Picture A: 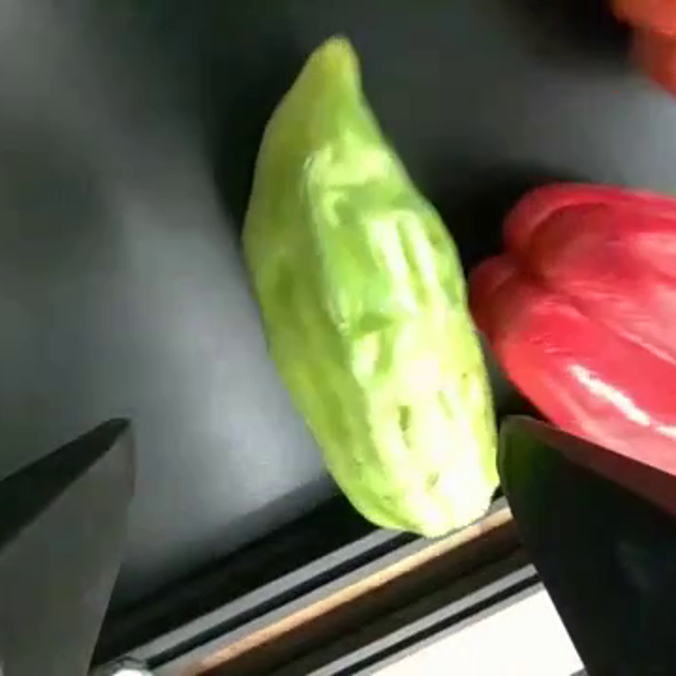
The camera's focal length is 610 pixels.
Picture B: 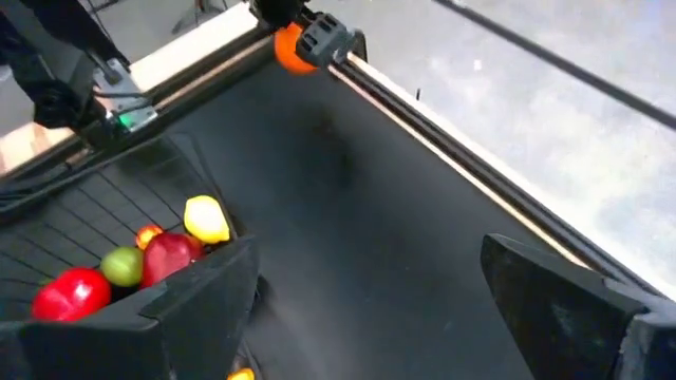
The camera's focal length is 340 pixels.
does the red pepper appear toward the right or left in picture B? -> left
